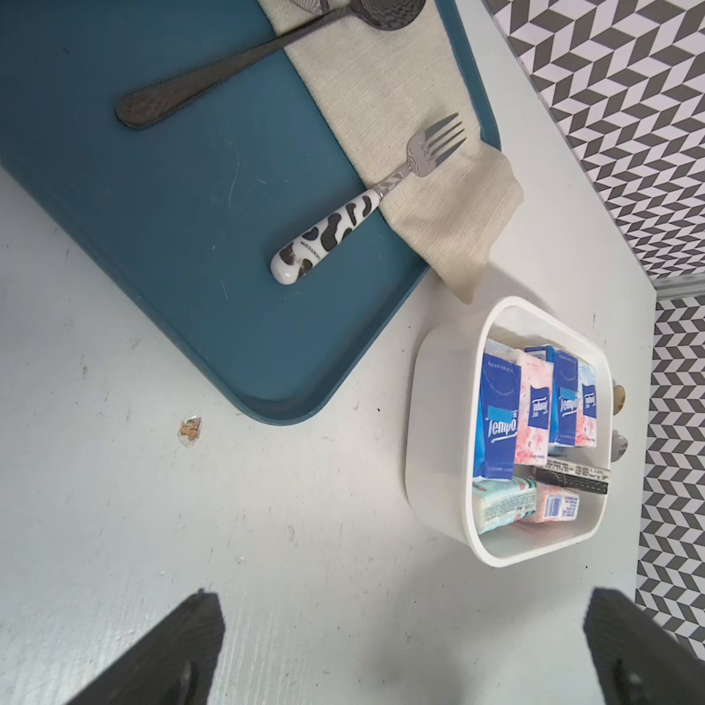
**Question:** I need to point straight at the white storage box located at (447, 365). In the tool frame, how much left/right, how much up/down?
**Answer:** 0.046 m right and 0.025 m down

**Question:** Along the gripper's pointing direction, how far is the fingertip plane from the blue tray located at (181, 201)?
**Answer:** 0.131 m

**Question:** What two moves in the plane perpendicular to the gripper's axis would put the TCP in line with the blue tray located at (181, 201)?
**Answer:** 0.090 m left and 0.071 m up

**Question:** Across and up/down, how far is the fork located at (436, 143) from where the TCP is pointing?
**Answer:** 0.042 m right and 0.097 m up

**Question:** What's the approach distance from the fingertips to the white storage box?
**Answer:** 0.168 m

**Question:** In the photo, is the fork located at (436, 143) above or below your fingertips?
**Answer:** above

